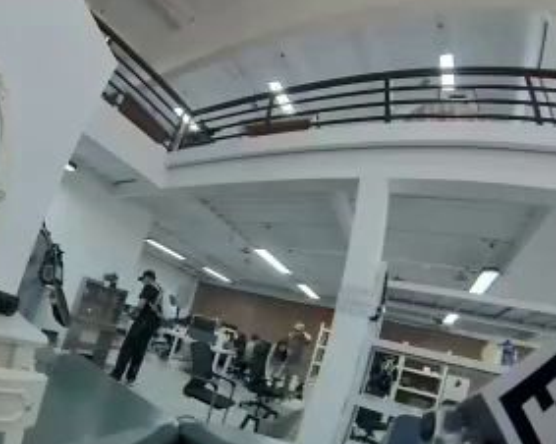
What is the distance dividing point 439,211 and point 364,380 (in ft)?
6.524

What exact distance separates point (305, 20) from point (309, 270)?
4002 millimetres

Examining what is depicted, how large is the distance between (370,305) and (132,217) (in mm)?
3987

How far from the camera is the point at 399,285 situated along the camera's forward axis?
2228mm

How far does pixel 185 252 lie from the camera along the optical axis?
5.127m

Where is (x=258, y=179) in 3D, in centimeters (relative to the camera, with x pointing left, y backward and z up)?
(18.5, -299.5, 42.0)

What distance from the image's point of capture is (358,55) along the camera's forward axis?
4491 mm

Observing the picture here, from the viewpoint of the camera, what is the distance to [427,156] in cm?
238.5

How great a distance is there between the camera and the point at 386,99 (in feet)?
9.909

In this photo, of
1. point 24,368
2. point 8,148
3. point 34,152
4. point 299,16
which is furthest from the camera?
point 299,16

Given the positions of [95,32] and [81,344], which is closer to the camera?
[95,32]

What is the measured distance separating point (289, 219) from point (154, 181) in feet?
6.395

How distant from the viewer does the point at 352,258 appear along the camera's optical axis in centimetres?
232.1

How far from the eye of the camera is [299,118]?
356.6 cm

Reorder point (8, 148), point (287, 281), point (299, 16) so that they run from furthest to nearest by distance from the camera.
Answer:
point (287, 281) → point (299, 16) → point (8, 148)

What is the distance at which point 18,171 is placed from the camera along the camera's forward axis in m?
0.845

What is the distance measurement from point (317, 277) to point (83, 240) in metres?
4.197

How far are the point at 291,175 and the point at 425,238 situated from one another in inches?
79.34

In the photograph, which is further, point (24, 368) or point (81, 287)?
point (81, 287)

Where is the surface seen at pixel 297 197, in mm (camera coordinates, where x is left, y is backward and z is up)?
(-238, -3701, 295)

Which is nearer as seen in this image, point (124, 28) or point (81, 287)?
point (81, 287)

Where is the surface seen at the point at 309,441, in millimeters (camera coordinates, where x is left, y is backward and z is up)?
(-324, -1845, -1535)

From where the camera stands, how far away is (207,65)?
484.4 centimetres
